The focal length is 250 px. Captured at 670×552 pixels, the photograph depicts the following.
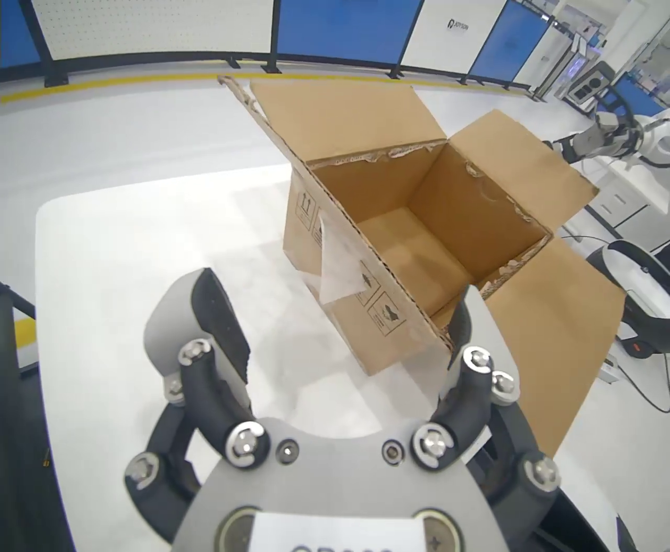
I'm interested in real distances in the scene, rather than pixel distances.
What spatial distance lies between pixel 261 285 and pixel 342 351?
152 mm

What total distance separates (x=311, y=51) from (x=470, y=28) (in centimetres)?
198.5

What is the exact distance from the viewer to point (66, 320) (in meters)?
0.273

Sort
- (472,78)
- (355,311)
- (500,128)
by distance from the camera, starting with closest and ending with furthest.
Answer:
1. (355,311)
2. (500,128)
3. (472,78)

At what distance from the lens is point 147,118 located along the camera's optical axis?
4.395ft

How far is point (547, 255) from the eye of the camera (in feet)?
1.027

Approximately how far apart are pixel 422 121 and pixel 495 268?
0.285 metres

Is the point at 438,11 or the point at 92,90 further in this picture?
the point at 438,11

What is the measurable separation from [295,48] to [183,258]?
2504 millimetres

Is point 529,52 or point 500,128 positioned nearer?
point 500,128

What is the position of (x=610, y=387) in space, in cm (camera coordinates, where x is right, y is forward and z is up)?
(144.3, 121.1, -60.4)

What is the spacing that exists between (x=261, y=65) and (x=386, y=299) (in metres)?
2.610

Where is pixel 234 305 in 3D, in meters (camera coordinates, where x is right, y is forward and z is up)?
(-0.147, 0.339, -0.041)

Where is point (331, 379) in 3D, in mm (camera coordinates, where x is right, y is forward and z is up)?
(-13, 325, -136)

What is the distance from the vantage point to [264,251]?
39.7 cm

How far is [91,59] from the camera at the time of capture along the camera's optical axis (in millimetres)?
1395

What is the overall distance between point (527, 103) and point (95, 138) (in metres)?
5.362

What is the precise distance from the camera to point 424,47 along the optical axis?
2.555 meters

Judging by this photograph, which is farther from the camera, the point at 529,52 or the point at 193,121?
the point at 529,52

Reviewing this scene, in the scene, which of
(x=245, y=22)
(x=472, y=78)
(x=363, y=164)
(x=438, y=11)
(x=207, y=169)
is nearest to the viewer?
(x=363, y=164)

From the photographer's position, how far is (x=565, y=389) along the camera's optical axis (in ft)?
0.685

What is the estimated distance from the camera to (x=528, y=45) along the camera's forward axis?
10.568 ft

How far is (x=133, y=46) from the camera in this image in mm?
1460
